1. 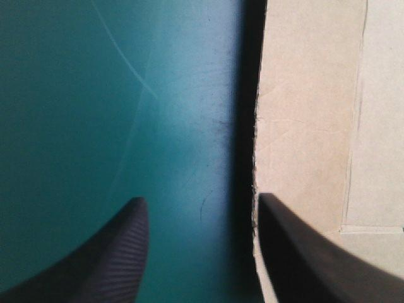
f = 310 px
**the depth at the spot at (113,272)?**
7.9 cm or so.

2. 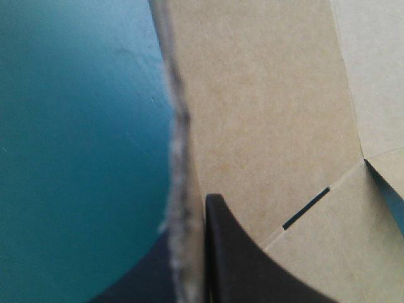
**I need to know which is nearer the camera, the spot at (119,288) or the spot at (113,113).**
That would be the spot at (119,288).

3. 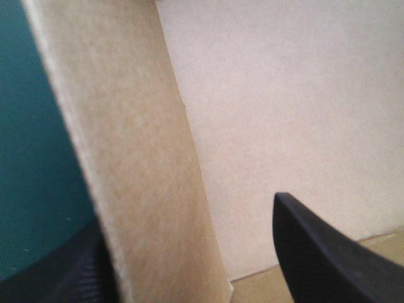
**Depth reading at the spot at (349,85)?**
Approximately 19.1 cm.

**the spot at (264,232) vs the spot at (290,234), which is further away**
I'd go with the spot at (264,232).

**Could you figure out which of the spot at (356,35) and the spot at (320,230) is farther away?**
Farther: the spot at (356,35)

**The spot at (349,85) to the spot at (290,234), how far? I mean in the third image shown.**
Roughly 12.7 cm.

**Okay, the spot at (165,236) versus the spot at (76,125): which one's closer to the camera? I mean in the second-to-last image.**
I'd say the spot at (165,236).

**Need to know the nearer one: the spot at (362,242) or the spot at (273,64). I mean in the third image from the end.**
The spot at (273,64).

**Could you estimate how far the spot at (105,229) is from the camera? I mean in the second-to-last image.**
About 30.0 cm from the camera.

